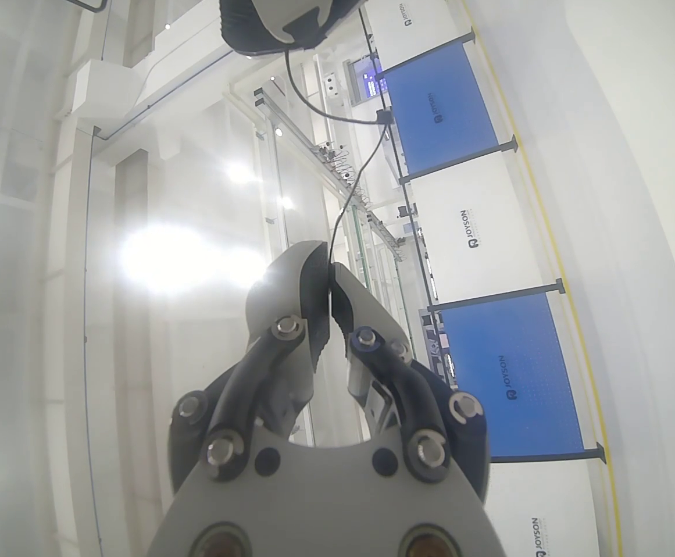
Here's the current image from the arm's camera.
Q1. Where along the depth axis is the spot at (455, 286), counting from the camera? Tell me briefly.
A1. Its depth is about 2.77 metres.

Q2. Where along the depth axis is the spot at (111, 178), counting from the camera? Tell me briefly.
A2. Its depth is about 4.46 metres.

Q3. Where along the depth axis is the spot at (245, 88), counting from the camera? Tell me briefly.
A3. Its depth is about 4.23 metres.

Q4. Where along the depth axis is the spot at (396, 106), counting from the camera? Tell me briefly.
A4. Its depth is about 3.09 metres.

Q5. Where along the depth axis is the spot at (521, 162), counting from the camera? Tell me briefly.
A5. Its depth is about 2.61 metres.

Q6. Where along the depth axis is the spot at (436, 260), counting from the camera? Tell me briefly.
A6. Its depth is about 2.85 metres.

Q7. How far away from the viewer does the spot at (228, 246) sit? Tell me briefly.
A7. Approximately 4.34 metres.

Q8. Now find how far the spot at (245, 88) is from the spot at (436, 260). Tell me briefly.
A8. Around 4.03 metres, point to point.

